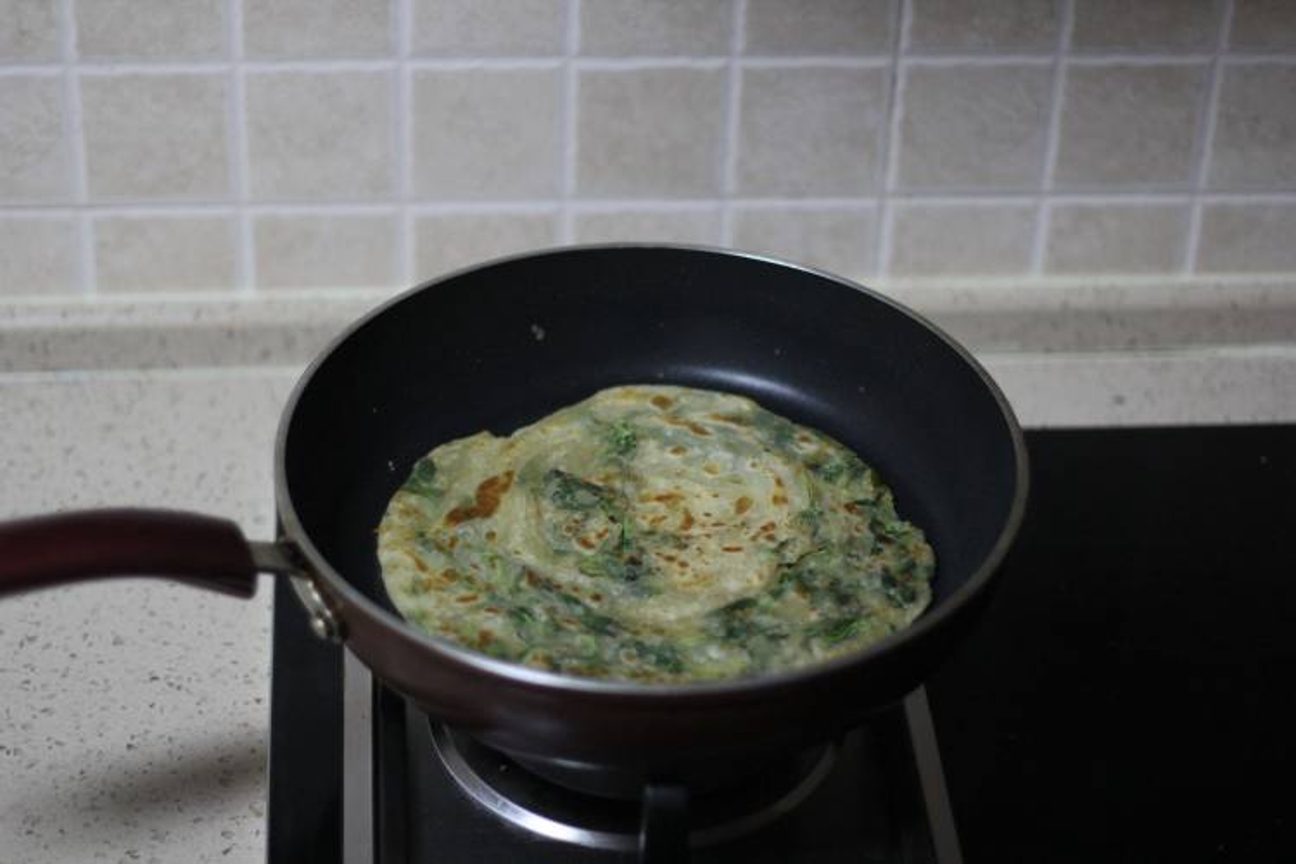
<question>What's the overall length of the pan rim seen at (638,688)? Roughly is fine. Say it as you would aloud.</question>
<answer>Twenty-seven centimetres.</answer>
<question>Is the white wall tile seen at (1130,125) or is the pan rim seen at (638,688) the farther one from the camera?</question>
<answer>The white wall tile.</answer>
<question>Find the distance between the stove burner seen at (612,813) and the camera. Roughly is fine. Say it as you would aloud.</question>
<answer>One hundred six centimetres.</answer>
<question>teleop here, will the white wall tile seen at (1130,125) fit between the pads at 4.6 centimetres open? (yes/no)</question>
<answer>No.</answer>
